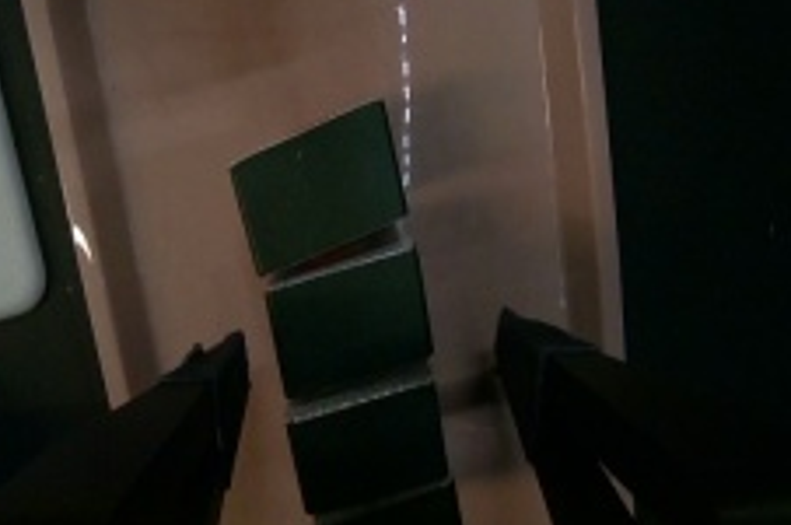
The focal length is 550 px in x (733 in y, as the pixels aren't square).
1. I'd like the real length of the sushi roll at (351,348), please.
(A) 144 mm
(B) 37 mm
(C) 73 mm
(B)
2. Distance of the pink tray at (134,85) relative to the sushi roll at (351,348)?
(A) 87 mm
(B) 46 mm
(A)
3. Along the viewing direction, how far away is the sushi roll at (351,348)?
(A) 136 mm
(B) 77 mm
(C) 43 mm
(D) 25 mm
(A)
